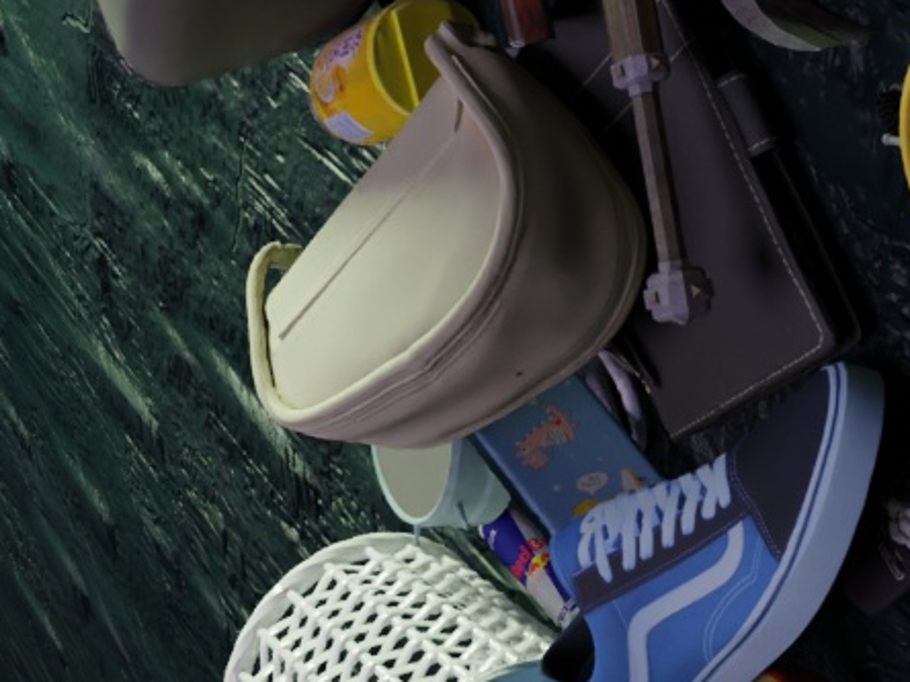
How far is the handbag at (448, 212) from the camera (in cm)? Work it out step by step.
Endpoints: (556, 96), (288, 431)
Actual size ≈ 21.0 cm
Apparent size = √((556 - 288)² + (431 - 96)²) = 429 px
Focal length ≈ 1880 px
Depth = focal length × actual size / apparent size = 1880 × 21.0 / 429 = 92.0 cm
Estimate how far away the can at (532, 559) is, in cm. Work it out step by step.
Endpoints: (491, 519), (573, 617)
Actual size ≈ 7.3 cm
Apparent size = √((573 - 491)² + (617 - 519)²) = 128 px
Depth = focal length × actual size / apparent size = 1880 × 7.3 / 128 = 107.2 cm
